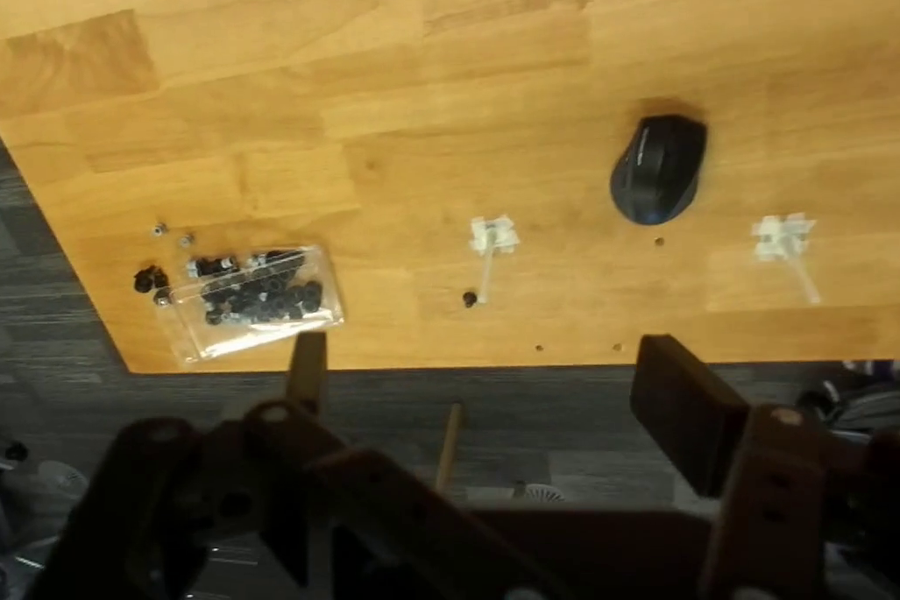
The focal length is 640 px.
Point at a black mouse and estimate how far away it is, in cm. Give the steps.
Position in the image: (654, 185)
Edge pixels: (640, 223), (676, 115)
Size in pixels = √((676 - 640)² + (223 - 115)²) = 114 px
True size ≈ 9.5 cm
Distance from the camera = focal length × true size / size in pixels = 640 × 9.5 / 114 = 53.3 cm
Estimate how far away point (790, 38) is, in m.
0.49
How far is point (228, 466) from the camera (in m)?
0.11
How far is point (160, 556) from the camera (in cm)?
8.8
